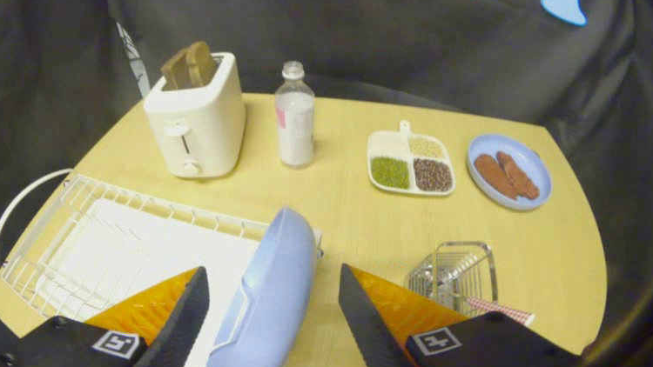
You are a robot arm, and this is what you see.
distance from camera to the spot at x=454, y=95?
Answer:
Measured from the camera, the spot at x=454, y=95 is 69.1 cm away.
Taking the table seen at x=345, y=227 as the closer one, how much farther is the blue saucer seen at x=510, y=170?
Answer:
The offset in depth of the blue saucer seen at x=510, y=170 relative to the table seen at x=345, y=227 is 7.3 cm.
Guess how far the white divided dish seen at x=413, y=164 is from the lens.
Answer:
From the lens, the white divided dish seen at x=413, y=164 is about 47.5 cm away.
Does the spot at x=240, y=103 lie beyond 20 cm of the camera?
Answer:
Yes
I'd like the distance from the camera to the cream toaster seen at x=198, y=128.
Answer:
From the viewpoint of this photo, the cream toaster seen at x=198, y=128 is 36.4 cm away.
the depth at the spot at x=420, y=56?
Answer:
The distance from the camera to the spot at x=420, y=56 is 62.5 cm.
For the spot at x=414, y=317 and the spot at x=234, y=170, which is farther from the camera?
Answer:
Between the spot at x=234, y=170 and the spot at x=414, y=317, the one that lies farther from the camera is the spot at x=234, y=170.
